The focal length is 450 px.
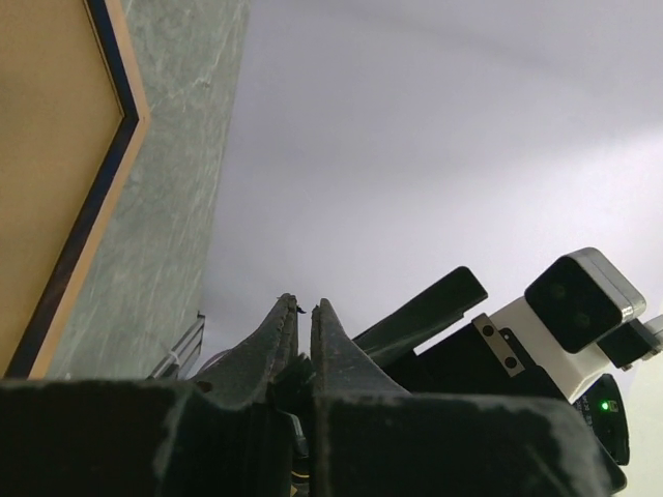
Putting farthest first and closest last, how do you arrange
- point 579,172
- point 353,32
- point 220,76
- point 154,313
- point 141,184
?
point 579,172 → point 353,32 → point 220,76 → point 154,313 → point 141,184

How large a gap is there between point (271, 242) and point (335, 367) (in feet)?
2.24

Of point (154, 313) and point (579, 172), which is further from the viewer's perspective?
point (579, 172)

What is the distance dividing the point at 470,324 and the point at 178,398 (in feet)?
0.78

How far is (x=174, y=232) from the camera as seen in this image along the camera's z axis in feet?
1.56

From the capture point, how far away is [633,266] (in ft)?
2.69

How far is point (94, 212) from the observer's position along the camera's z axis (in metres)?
0.24

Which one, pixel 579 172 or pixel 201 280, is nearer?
pixel 201 280

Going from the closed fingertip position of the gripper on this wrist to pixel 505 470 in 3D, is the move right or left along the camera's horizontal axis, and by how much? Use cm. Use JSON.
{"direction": "right", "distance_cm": 2.0}

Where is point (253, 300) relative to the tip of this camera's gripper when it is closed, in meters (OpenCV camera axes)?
(-0.127, 0.072, 0.620)

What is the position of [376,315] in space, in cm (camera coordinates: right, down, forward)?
(7.9, 11.8, 78.9)

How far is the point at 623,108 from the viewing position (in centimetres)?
78.6

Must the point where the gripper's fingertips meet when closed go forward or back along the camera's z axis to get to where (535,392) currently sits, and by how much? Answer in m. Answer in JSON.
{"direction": "forward", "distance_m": 0.073}

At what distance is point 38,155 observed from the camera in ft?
0.62

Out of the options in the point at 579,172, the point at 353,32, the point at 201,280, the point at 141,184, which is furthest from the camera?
the point at 579,172

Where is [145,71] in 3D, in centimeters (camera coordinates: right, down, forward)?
(-13.2, -12.5, 31.5)

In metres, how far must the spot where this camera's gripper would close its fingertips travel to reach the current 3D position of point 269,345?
0.05

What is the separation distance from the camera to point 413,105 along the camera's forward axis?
29.78 inches

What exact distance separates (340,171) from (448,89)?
22.9 centimetres

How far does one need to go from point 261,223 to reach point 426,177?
0.29 m

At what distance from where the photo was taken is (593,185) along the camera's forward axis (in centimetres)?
79.8

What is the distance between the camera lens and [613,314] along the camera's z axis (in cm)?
21.4

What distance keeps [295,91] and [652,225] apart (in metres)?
0.69

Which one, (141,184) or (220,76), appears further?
(220,76)

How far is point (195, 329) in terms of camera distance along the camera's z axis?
0.69 metres

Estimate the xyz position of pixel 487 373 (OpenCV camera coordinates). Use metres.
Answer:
(0.082, 0.066, 0.236)

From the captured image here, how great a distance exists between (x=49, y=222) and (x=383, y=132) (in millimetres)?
620
